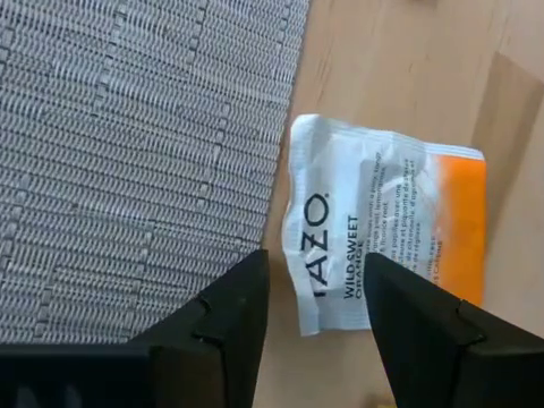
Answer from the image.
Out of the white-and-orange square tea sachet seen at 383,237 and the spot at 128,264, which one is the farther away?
The white-and-orange square tea sachet seen at 383,237.
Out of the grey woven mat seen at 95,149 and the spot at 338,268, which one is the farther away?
The spot at 338,268.
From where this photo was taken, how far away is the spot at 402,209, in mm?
About 122 mm.
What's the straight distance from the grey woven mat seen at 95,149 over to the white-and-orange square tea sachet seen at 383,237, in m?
About 0.088 m.
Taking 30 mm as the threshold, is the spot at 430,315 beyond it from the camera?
Yes.
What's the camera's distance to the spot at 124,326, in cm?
About 9.5 cm.
